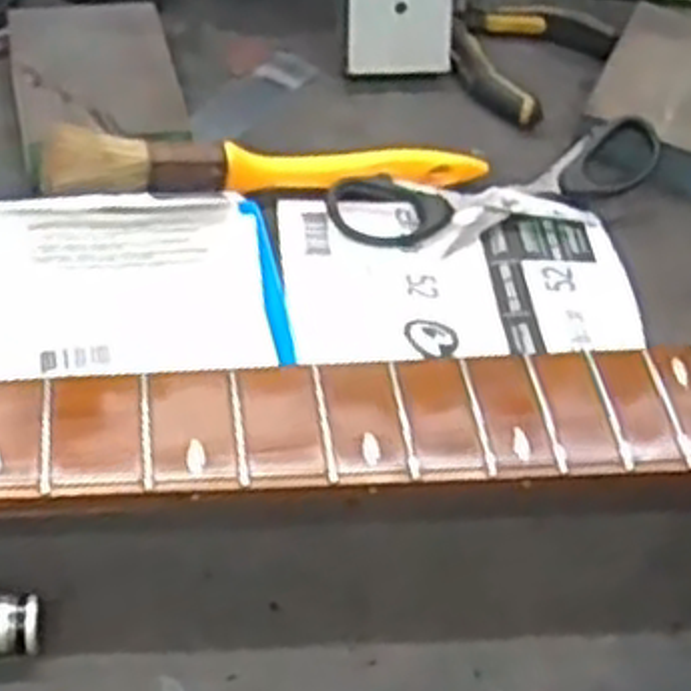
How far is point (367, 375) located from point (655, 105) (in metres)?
0.243

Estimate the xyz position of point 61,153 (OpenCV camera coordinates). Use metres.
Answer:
(-0.114, -0.077, 0.499)

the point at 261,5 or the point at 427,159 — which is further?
the point at 261,5

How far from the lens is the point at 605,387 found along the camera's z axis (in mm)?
430

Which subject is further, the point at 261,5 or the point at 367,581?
the point at 261,5

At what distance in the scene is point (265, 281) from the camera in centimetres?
48.4

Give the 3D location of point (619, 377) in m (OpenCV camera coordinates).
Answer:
(0.092, 0.010, 0.434)

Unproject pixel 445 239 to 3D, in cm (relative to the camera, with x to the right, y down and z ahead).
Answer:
(4.2, -4.5, 53.8)

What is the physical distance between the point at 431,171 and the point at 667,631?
0.726ft

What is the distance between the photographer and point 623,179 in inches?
22.36

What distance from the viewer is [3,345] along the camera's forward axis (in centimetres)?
44.4

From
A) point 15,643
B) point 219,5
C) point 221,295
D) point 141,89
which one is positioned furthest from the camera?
point 219,5

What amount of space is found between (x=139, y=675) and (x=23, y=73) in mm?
284

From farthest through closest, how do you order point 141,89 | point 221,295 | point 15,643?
point 141,89, point 221,295, point 15,643

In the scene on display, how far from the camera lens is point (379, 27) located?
1.934 feet

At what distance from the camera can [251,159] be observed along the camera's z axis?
1.721 feet

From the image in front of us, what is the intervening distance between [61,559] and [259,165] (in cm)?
19.4

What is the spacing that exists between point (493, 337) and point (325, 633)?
14.6cm

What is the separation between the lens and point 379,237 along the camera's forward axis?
53.6 centimetres

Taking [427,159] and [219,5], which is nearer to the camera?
[427,159]

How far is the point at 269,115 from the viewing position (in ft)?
1.908

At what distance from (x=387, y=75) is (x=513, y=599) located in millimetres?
283

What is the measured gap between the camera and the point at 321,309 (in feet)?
1.637
